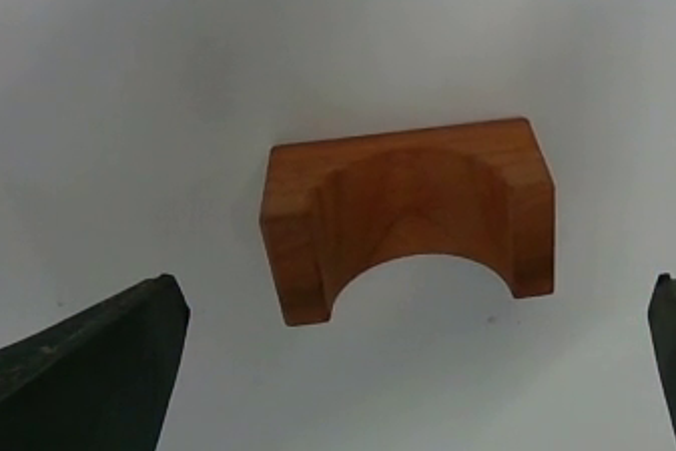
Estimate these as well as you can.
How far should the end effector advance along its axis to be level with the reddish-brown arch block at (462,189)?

3.3 cm

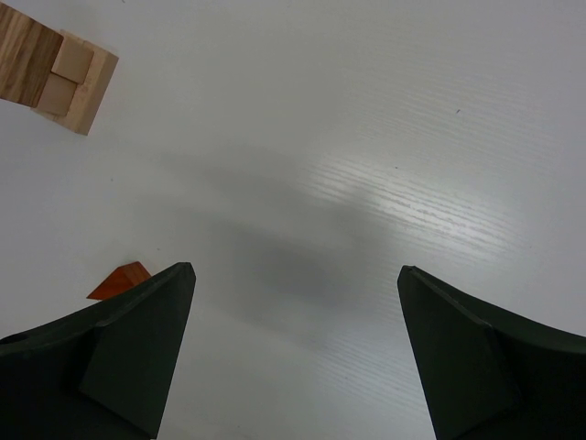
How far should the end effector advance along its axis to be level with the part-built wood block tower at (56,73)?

19.1 cm

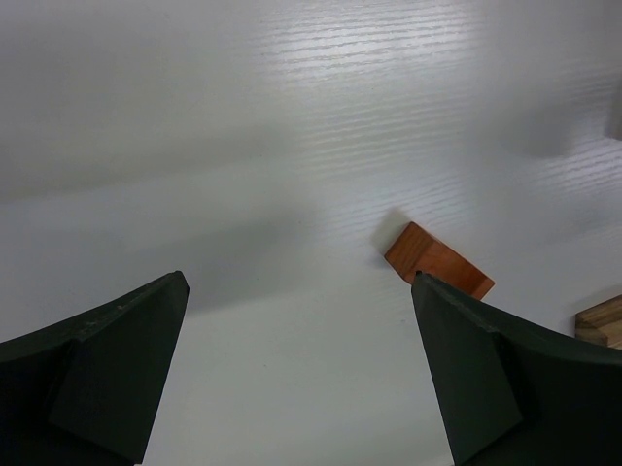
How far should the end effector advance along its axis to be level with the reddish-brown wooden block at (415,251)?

5.3 cm

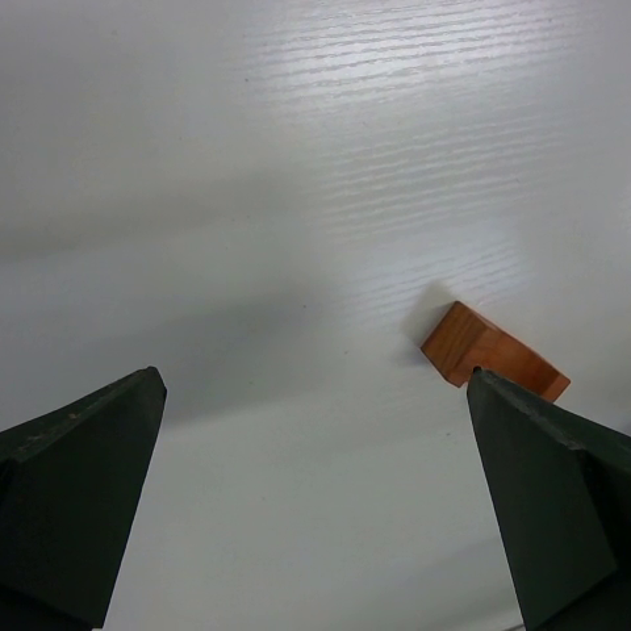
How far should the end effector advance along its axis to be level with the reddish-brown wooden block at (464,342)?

5.2 cm

